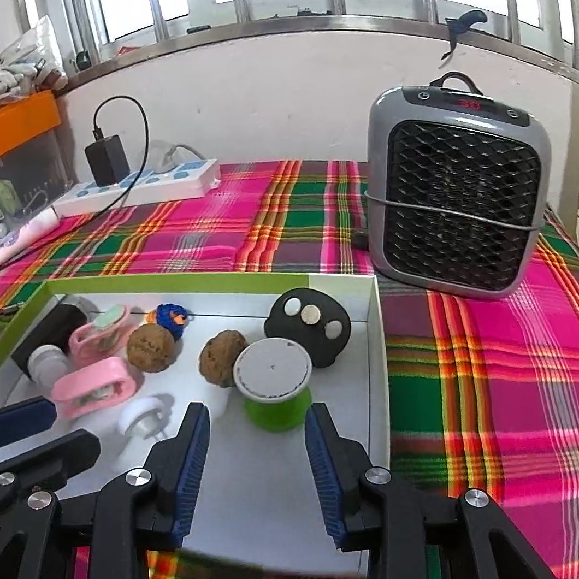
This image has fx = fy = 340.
From the image, the width of the white-topped disc at (272, 370) is estimated at 3.4 centimeters.
From where the picture was taken, the white-topped disc at (272, 370) is about 14.3 centimeters away.
Measured in 3D, the distance from the grey heater at (458, 165) to the white-topped disc at (272, 370) is 14.7 centimeters.
In camera coordinates, the grey heater has a depth of 14.1 centimeters.
